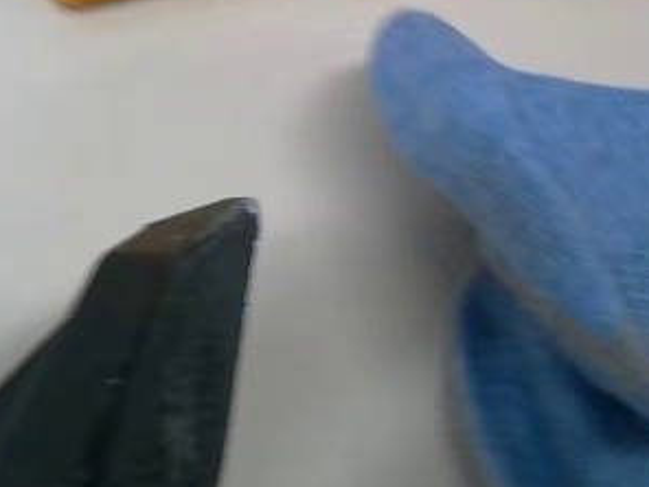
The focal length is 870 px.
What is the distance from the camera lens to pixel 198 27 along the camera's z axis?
0.15 meters

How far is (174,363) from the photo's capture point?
78mm

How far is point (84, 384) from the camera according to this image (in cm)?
6.9

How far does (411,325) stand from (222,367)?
4.6 centimetres

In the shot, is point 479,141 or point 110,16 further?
point 110,16

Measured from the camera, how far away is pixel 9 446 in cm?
6.6

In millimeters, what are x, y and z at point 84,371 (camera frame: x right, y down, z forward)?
(-18, 10, 70)

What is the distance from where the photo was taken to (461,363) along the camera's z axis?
0.436 ft

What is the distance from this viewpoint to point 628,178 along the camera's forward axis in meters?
0.14

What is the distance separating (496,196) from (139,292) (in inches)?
2.11

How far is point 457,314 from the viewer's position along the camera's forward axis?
0.14 metres

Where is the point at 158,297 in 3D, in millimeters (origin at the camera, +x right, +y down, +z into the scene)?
(-14, 4, 76)

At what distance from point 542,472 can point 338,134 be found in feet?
0.21

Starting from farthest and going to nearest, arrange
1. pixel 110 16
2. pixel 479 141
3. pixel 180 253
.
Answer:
1. pixel 110 16
2. pixel 479 141
3. pixel 180 253

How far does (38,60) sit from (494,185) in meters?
0.07

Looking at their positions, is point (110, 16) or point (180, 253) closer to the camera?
point (180, 253)

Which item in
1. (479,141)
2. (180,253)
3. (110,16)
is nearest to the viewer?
(180,253)

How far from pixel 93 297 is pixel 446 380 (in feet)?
0.22

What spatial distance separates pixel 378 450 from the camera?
0.404ft

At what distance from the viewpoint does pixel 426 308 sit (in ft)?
0.45

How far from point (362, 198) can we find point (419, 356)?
2.8cm

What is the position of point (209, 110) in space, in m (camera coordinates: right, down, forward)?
(-0.019, -0.022, 0.144)
